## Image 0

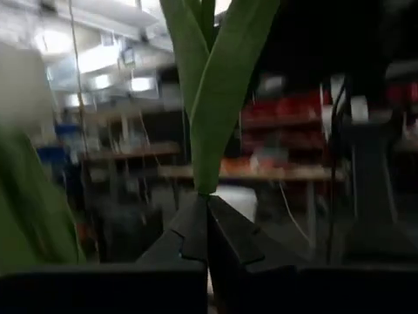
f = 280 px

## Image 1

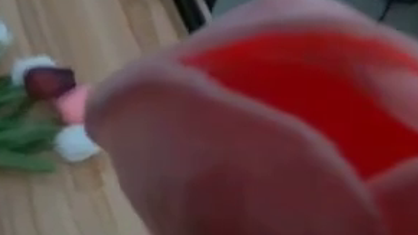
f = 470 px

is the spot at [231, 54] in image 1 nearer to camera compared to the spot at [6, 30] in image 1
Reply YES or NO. YES.
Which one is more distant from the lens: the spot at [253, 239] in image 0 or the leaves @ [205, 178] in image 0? The leaves @ [205, 178] in image 0.
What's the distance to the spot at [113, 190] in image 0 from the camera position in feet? ~11.0 ft.
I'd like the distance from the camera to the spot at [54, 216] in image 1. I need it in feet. ~1.4 ft.
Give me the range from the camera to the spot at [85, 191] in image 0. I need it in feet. ~10.9 ft.
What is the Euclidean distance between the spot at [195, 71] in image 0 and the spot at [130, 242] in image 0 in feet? ~6.8 ft.
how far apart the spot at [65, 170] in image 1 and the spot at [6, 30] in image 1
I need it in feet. ~0.5 ft.
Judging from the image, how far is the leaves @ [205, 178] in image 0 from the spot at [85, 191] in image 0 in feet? ~11.7 ft.
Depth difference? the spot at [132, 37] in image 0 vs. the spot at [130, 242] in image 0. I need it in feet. ~6.3 ft.
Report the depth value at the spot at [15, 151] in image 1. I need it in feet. ~1.4 ft.
